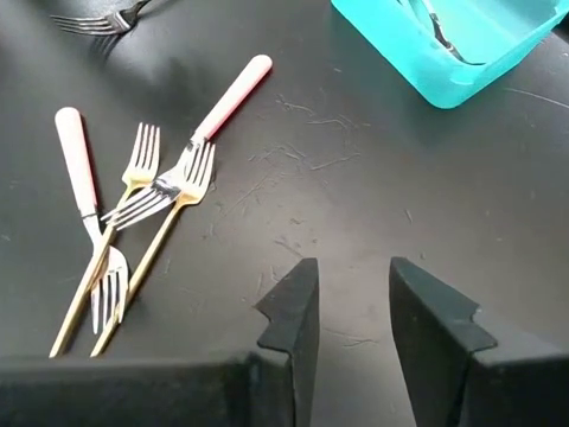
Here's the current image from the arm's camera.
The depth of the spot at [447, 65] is 28.0 cm.
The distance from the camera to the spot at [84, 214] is 30.5 cm.
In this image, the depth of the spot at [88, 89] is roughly 35.2 cm.
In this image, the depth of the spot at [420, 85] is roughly 32.6 cm.
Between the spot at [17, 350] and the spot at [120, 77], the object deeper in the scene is the spot at [120, 77].
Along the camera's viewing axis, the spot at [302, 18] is 36.9 cm out.
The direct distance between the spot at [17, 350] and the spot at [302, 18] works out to 35.7 cm.
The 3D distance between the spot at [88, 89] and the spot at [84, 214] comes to 12.1 cm.
